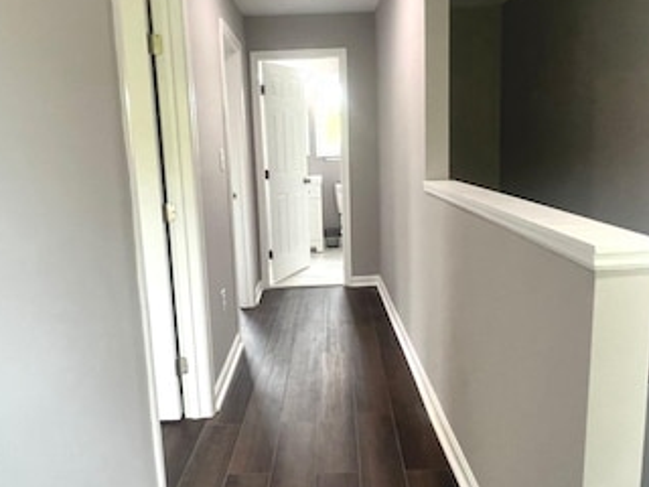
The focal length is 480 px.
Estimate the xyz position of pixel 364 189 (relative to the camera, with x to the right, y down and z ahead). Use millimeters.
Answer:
(344, -486, 4285)

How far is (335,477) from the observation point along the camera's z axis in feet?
6.37

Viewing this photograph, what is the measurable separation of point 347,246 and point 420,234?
6.24 feet

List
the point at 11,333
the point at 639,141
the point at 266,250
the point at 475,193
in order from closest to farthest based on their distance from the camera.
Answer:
the point at 11,333 < the point at 475,193 < the point at 639,141 < the point at 266,250

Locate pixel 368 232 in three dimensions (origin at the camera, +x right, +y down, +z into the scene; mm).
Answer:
(385, -110, 4361)

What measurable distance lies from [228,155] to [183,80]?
0.99 meters

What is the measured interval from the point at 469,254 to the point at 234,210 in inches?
80.5

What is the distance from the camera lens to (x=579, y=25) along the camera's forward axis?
2941 millimetres

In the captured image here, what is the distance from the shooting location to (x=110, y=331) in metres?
1.30

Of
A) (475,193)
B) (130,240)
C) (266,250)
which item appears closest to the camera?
(130,240)

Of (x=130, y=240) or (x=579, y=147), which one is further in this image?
(x=579, y=147)

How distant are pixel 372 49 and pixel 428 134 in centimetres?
202

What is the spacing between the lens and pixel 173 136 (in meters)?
2.13

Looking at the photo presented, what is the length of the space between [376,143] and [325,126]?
251cm

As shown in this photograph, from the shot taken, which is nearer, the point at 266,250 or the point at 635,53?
the point at 635,53

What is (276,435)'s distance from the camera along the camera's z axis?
225cm

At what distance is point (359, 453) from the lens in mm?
2091

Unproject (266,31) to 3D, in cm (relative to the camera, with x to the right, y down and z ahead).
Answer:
(-50, -182, 404)

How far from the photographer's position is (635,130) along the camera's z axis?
96.4 inches

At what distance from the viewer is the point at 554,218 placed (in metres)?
1.21

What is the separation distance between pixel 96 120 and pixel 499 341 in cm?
130

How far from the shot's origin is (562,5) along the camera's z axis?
3125 millimetres

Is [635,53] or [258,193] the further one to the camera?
[258,193]
